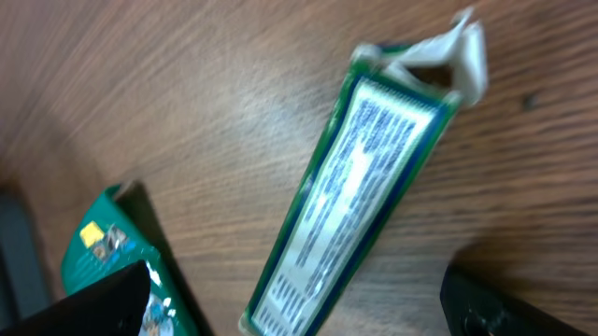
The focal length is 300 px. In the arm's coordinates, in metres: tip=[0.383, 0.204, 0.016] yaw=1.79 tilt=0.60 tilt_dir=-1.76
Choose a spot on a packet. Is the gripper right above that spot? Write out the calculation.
Packet: at (108, 245)
Going straight down, the gripper lands at: (335, 243)
Error right in the image ≈ -0.155 m
Error up in the image ≈ -0.037 m
Image right, in the arm's axes = (cos(yaw), sin(yaw)) = (cos(1.79), sin(1.79)) = (-0.217, 0.976)
Image up, in the arm's axes = (-sin(yaw), cos(yaw)) = (-0.976, -0.217)
Move = error right * image right + error up * image up = -0.155 * (-0.217, 0.976) + (-0.037) * (-0.976, -0.217) = (0.070, -0.143) m
Target = tip + move = (0.383, 0.204) + (0.070, -0.143) = (0.453, 0.061) m
Length of the move = sqrt(0.070^2 + (-0.143)^2) = 0.159 m
Lined up (within 0.02 m)? 0.159 >= 0.02, so no
